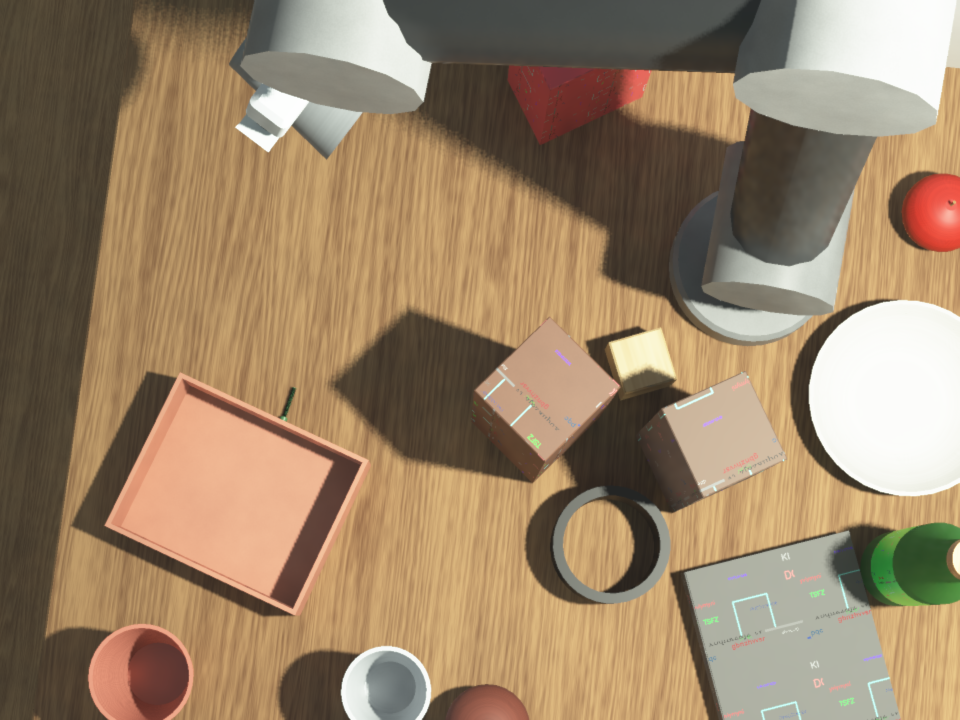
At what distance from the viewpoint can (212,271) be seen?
156.9cm

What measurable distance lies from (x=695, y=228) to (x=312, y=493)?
14.73 inches

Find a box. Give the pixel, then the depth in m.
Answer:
(710, 442), 1.359 m

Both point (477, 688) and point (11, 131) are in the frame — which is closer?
point (477, 688)

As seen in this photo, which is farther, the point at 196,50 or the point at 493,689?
the point at 196,50

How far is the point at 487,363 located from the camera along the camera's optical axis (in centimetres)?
156.2

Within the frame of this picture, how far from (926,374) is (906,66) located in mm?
721

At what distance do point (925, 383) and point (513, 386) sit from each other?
15.71 inches

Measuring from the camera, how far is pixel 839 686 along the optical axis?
1.504 metres

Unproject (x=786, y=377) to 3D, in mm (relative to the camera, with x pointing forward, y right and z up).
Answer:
(1564, 249, -14)

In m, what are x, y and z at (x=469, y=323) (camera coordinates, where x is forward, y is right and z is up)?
(1.567, -0.009, 0.030)

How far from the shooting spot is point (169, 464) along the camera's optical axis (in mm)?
1544

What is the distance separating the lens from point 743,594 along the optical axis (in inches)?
59.55

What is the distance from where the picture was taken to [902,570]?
140.4 cm

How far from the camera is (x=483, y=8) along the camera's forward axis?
95.8cm

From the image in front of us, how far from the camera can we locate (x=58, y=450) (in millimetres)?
2331

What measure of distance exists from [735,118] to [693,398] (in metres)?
0.329
